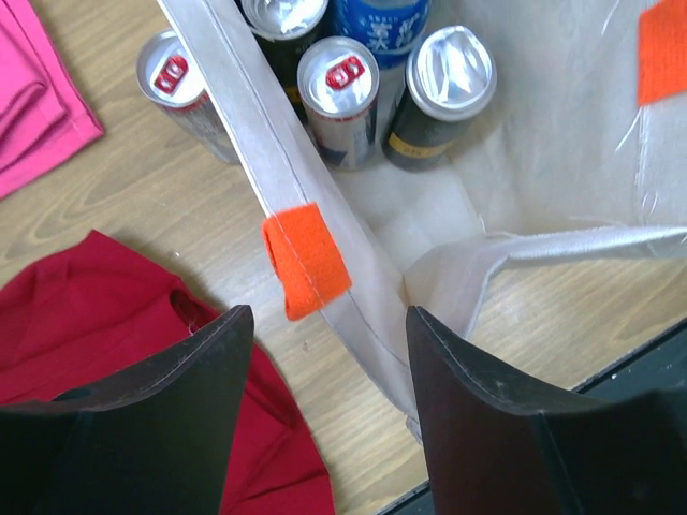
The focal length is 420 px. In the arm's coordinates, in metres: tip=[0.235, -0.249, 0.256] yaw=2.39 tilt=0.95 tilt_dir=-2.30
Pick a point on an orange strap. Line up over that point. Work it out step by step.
Orange strap: pixel (306, 260)
Where the gripper would land: (328, 315)
Error right in the picture ≈ -0.009 m
Error up in the picture ≈ 0.019 m
Picture right, in the arm's axes = (cos(yaw), sin(yaw)) = (cos(2.39), sin(2.39)) = (-0.731, 0.683)
Picture up, in the arm's axes = (-sin(yaw), cos(yaw)) = (-0.683, -0.731)
Move = error right × picture right + error up × picture up = -0.009 × (-0.731, 0.683) + 0.019 × (-0.683, -0.731) = (-0.006, -0.020) m
New position = tip + move = (0.235, -0.249) + (-0.006, -0.020) = (0.229, -0.269) m
Distance to move = √((-0.006)² + (-0.020)²) = 0.021 m
Lined up before the move (within 0.02 m)? 0.021 ≥ 0.02, so no
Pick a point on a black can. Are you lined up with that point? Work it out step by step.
Black can: pixel (447, 90)
Where the gripper would land: (328, 315)
Error right in the picture ≈ 0.063 m
Error up in the picture ≈ 0.126 m
Picture right, in the arm's axes = (cos(yaw), sin(yaw)) = (cos(2.39), sin(2.39)) = (-0.731, 0.683)
Picture up, in the arm's axes = (-sin(yaw), cos(yaw)) = (-0.683, -0.731)
Move = error right × picture right + error up × picture up = 0.063 × (-0.731, 0.683) + 0.126 × (-0.683, -0.731) = (-0.132, -0.049) m
New position = tip + move = (0.235, -0.249) + (-0.132, -0.049) = (0.103, -0.298) m
Distance to move = √((-0.132)² + (-0.049)²) = 0.141 m
Lined up (within 0.02 m)? 0.141 ≥ 0.02, so no
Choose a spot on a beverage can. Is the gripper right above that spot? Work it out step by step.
Beverage can: pixel (337, 70)
Where the gripper would land: (328, 315)
Error right in the picture ≈ -0.002 m
Error up in the picture ≈ 0.147 m
Picture right, in the arm's axes = (cos(yaw), sin(yaw)) = (cos(2.39), sin(2.39)) = (-0.731, 0.683)
Picture up, in the arm's axes = (-sin(yaw), cos(yaw)) = (-0.683, -0.731)
Move = error right × picture right + error up × picture up = -0.002 × (-0.731, 0.683) + 0.147 × (-0.683, -0.731) = (-0.099, -0.109) m
New position = tip + move = (0.235, -0.249) + (-0.099, -0.109) = (0.136, -0.358) m
Distance to move = √((-0.099)² + (-0.109)²) = 0.147 m
Lined up (within 0.02 m)? 0.147 ≥ 0.02, so no
